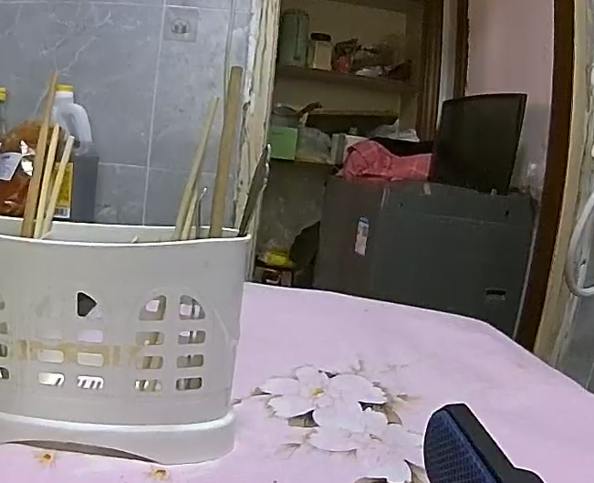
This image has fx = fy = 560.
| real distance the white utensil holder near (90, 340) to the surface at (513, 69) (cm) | 175.7 |
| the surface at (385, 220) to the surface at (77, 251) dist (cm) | 121.7 |
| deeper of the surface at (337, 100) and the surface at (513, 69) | surface at (337, 100) |
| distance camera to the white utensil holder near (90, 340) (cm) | 27.6 |
